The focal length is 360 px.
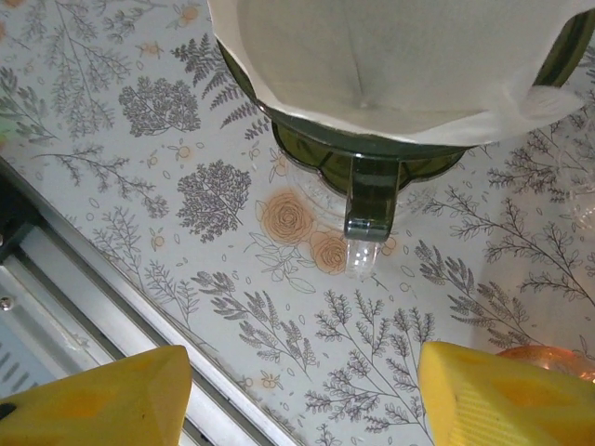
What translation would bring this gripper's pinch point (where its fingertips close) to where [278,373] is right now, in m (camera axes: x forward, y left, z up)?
(0.160, 0.016, -0.070)

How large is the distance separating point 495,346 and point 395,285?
0.249ft

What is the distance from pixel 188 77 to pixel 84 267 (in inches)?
6.76

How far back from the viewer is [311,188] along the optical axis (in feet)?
0.885

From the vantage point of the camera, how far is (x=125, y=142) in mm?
292

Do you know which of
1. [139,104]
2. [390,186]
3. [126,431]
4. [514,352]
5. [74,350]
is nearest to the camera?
[126,431]

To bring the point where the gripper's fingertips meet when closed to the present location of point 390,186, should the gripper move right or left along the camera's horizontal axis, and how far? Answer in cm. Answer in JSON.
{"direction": "right", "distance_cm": 2.4}

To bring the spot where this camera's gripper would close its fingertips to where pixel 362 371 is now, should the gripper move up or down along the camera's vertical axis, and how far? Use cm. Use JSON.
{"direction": "down", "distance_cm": 6.6}

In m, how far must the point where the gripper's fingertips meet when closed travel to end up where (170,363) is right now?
0.033

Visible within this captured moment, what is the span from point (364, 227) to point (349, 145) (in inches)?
1.01

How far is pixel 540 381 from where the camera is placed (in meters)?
0.070

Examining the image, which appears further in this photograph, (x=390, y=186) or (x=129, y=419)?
(x=390, y=186)

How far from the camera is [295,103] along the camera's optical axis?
3.50 inches

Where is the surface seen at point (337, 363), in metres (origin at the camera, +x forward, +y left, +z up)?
(0.250, -0.025, -0.098)

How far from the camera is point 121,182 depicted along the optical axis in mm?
287

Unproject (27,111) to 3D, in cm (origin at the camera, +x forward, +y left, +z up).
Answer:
(30.6, 23.3, 9.5)

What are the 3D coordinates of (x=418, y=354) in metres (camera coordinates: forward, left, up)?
(0.246, -0.081, -0.090)

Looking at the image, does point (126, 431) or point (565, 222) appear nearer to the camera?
point (126, 431)

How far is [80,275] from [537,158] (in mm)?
351

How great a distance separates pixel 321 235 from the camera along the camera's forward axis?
26.4 centimetres

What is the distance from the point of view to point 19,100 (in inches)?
12.14

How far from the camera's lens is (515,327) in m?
0.241

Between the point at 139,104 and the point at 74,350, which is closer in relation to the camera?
the point at 74,350

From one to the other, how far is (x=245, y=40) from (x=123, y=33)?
28.6 centimetres

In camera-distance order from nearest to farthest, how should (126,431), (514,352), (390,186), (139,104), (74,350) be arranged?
(126,431)
(390,186)
(514,352)
(74,350)
(139,104)

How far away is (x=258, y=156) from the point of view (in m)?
0.278

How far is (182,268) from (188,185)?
0.208 feet
